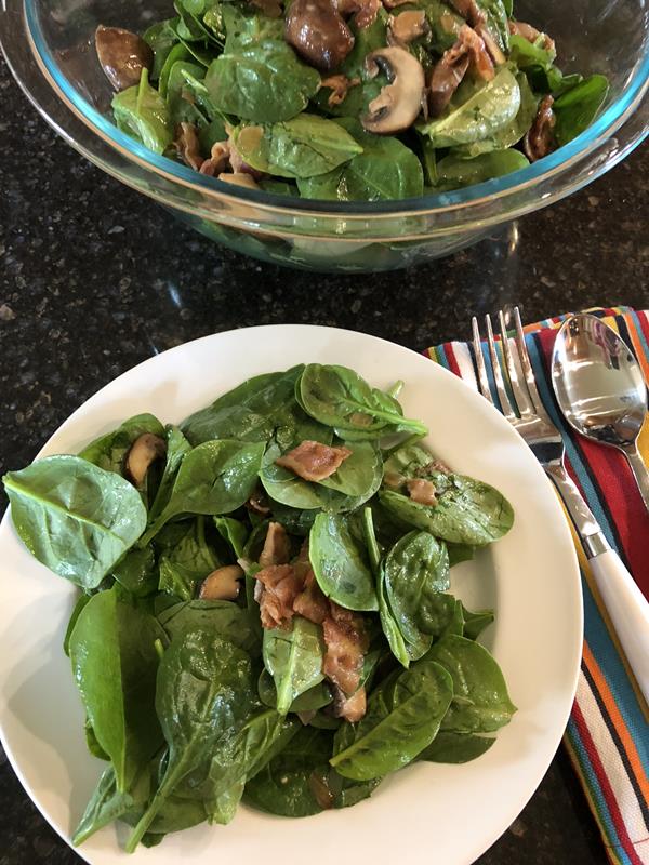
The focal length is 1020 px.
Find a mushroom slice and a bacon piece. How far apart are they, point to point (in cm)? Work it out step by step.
Mushroom slice: pixel (395, 92), depth: about 47.1 cm
Bacon piece: pixel (344, 648), depth: about 44.5 cm
Offset in the image plane: about 25.2 cm
Depth offset = 47.1 - 44.5 = 2.6 cm
Distance = sqrt(offset in the image plane^2 + depth offset^2) = sqrt(25.2^2 + 2.6^2) = 25.3 cm
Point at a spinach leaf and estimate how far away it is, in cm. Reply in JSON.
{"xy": [196, 708], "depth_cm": 42.1}
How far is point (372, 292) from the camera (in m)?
0.595
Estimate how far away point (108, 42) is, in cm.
54.1
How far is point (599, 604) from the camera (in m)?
0.504
